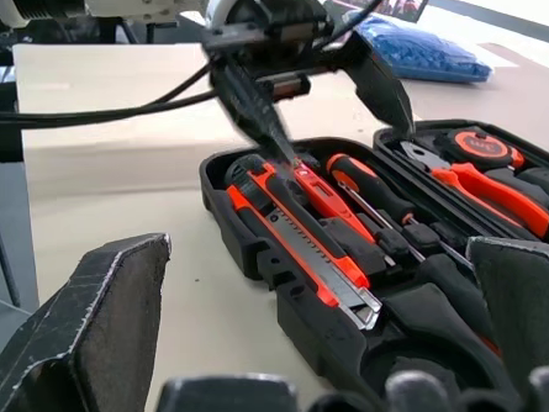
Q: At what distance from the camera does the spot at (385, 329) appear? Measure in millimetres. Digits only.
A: 226
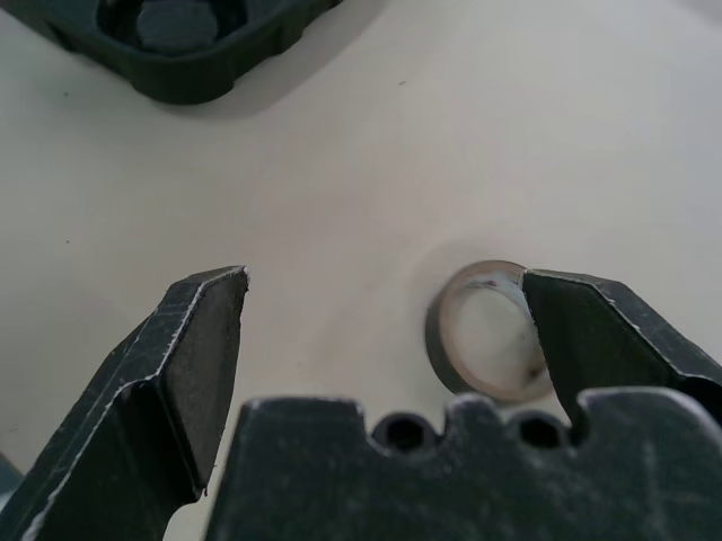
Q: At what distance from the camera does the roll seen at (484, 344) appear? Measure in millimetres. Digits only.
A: 163
